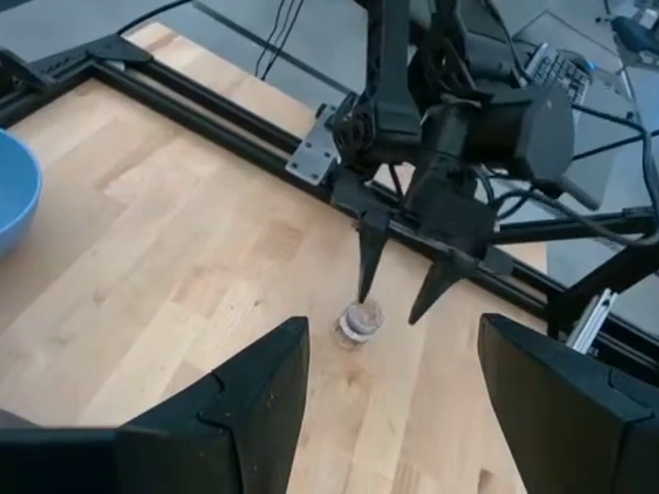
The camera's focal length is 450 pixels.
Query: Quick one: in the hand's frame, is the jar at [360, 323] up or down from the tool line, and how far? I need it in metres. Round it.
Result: down by 0.17
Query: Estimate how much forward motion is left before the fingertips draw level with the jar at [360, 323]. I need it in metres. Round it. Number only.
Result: 0.31
